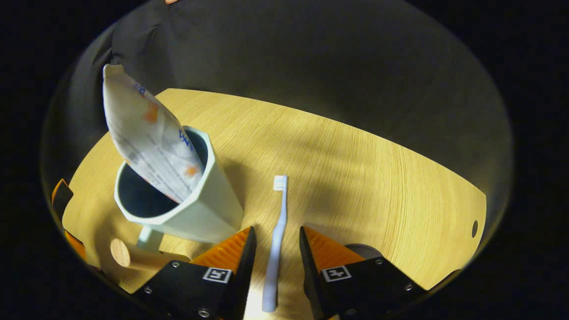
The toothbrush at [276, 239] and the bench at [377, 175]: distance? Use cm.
15.6

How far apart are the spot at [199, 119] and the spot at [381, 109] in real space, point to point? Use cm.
30.8

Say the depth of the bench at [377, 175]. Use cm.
18.6

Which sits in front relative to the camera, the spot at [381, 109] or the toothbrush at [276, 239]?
toothbrush at [276, 239]

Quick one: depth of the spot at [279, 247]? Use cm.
12.6

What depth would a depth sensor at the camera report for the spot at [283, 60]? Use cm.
20.1

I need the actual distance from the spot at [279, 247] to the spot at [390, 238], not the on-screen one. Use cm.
12.8

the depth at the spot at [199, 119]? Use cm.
24.9

